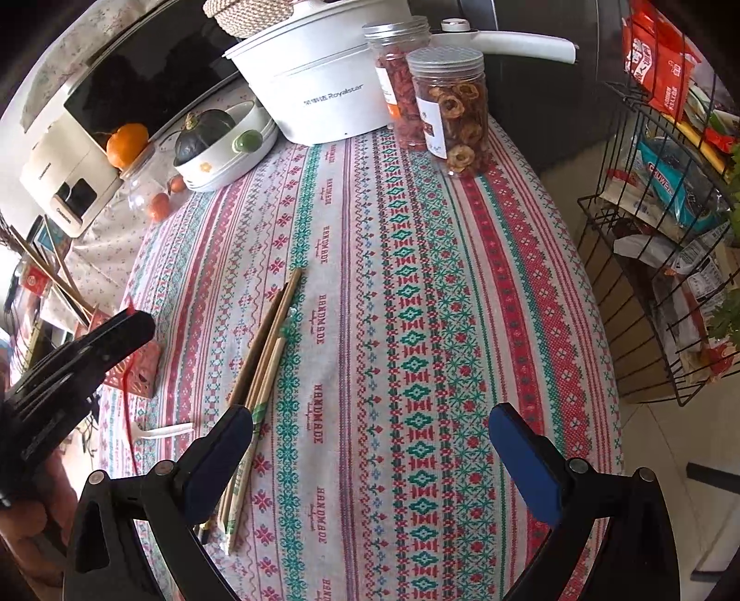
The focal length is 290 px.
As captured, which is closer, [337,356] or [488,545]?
[488,545]

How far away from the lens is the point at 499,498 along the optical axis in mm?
130

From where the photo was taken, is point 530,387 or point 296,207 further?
point 296,207

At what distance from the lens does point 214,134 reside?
10.86 inches

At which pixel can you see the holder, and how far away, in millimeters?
(134, 365), 222 millimeters

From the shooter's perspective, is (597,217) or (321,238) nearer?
(321,238)

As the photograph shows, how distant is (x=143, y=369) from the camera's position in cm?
23.2

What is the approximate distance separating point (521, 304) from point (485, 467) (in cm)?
10.5

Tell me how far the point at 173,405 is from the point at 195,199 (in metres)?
0.32

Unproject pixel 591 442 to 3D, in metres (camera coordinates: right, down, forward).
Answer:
(0.129, 0.069, 0.120)

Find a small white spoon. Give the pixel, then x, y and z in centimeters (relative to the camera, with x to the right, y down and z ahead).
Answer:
(162, 430), at (-21.1, 10.6, 21.5)

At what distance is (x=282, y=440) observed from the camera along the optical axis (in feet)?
0.60

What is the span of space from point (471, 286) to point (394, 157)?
173 mm

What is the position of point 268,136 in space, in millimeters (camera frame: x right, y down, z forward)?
(-143, -260, 310)

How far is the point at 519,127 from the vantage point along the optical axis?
1.312ft

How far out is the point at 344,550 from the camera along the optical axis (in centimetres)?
14.0

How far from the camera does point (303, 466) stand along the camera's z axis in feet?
0.56

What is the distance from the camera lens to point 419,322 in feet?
0.62

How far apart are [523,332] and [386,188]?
177 millimetres
